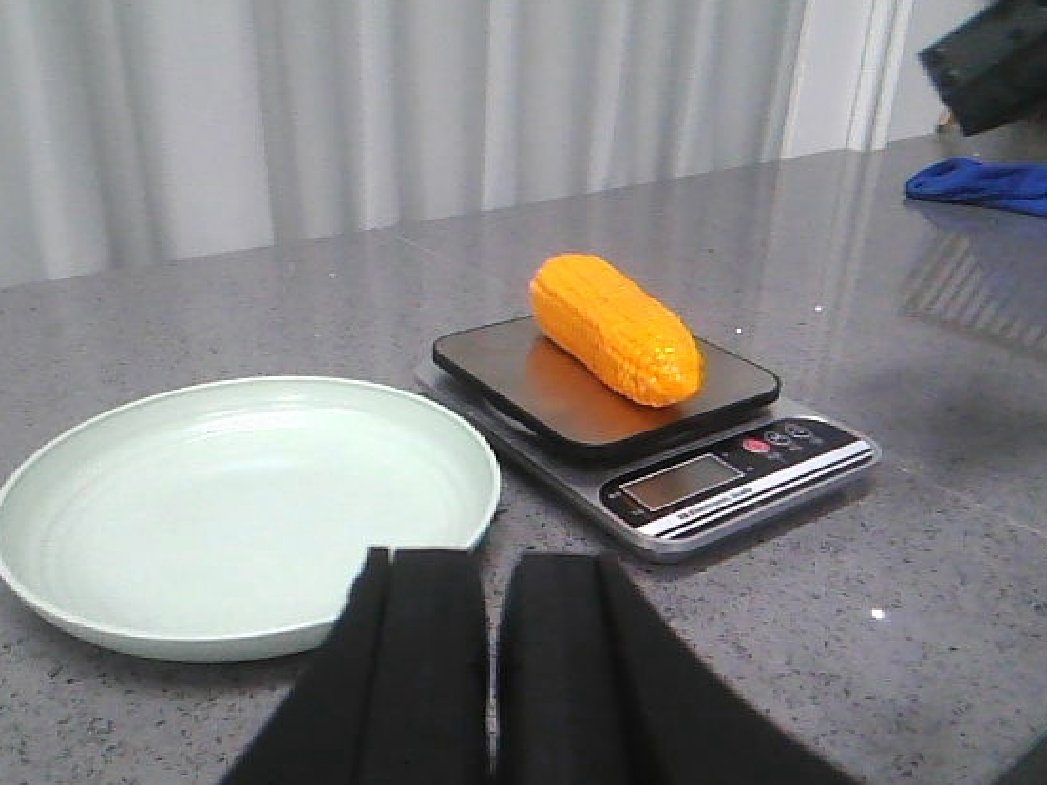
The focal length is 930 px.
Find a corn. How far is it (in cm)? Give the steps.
Pixel: (591, 306)
Opposite edges: (588, 367), (647, 293)
Size in the image = sqrt((647 - 588)^2 + (367 - 293)^2) = 95 px
Actual size ≈ 4.5 cm
Distance = focal length * actual size / size in the image = 930 * 4.5 / 95 = 44.1 cm
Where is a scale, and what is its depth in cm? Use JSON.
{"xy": [679, 478], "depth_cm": 39.9}
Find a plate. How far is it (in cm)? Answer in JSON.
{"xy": [198, 521], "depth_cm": 39.1}
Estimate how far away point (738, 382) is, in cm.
45.4
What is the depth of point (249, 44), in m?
0.708
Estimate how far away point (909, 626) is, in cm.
34.4
